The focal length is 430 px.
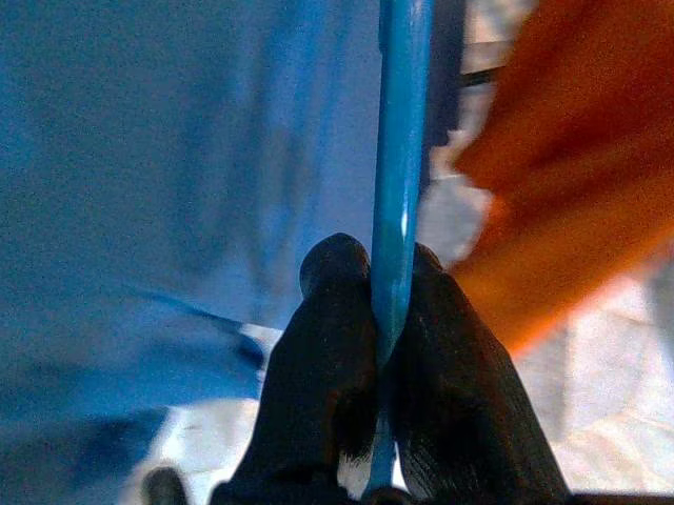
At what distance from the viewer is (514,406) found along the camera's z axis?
0.062 m

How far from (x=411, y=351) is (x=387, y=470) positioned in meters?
0.023

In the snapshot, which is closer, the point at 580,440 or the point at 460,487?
the point at 460,487

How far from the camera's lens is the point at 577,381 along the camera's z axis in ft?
2.481

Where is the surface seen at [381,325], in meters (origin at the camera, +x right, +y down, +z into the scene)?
(0.007, 0.012, 0.068)

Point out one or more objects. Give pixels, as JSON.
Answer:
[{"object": "thin blue hanger", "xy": [400, 159]}]

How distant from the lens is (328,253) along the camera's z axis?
90 mm

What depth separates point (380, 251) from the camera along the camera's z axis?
0.067 m

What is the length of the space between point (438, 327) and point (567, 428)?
82.9 centimetres

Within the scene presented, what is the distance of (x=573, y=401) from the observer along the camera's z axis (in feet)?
2.454

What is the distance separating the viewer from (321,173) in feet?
0.759

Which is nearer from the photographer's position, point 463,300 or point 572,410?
point 463,300

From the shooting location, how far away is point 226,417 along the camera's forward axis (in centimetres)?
74.8

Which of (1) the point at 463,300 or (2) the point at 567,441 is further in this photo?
(2) the point at 567,441

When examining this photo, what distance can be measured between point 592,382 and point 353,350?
2.803 feet

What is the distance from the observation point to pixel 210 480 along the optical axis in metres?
0.724

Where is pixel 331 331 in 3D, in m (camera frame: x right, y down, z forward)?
(-0.001, 0.012, 0.063)

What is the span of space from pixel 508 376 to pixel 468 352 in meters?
0.010
